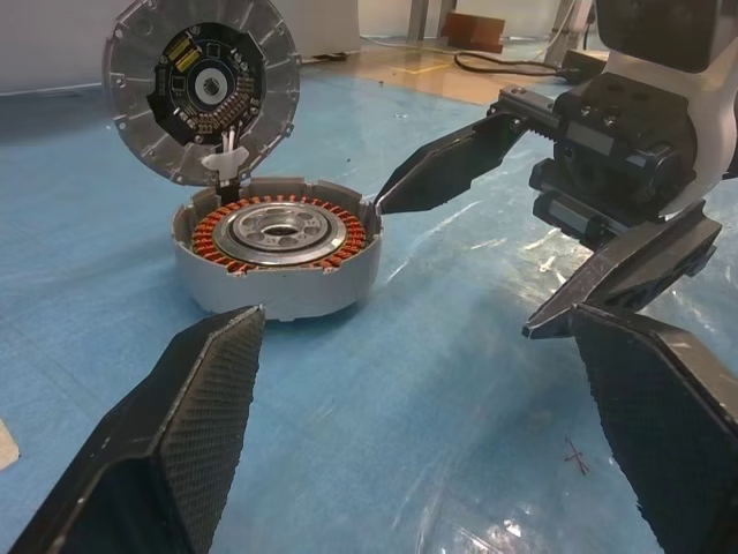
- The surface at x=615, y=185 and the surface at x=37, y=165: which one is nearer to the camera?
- The surface at x=615, y=185
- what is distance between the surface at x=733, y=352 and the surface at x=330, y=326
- Around 7.3 inches
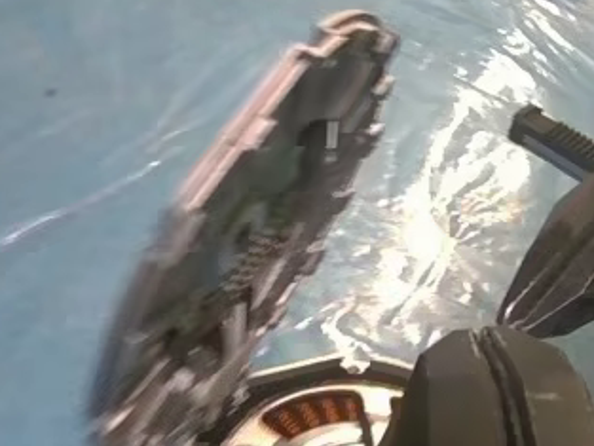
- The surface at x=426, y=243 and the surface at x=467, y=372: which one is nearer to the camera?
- The surface at x=467, y=372
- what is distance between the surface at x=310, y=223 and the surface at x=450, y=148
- Around 10.2 inches
